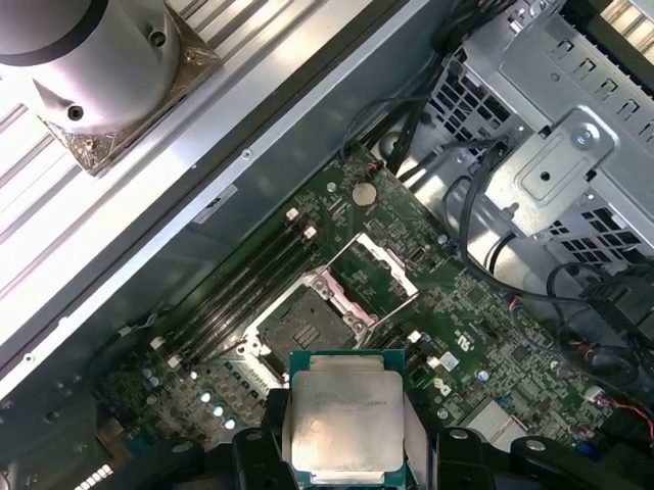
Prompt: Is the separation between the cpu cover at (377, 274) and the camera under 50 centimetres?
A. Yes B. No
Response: A

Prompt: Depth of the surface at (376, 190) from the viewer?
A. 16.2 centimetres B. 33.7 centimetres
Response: B

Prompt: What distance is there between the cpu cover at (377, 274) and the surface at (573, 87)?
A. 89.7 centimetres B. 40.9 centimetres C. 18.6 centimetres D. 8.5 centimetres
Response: C

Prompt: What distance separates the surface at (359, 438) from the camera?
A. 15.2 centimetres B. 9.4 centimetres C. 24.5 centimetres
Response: A

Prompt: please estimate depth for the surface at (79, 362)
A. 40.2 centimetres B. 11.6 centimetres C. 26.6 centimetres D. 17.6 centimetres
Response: C

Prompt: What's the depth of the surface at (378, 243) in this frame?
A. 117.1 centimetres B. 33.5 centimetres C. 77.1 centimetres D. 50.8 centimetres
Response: B

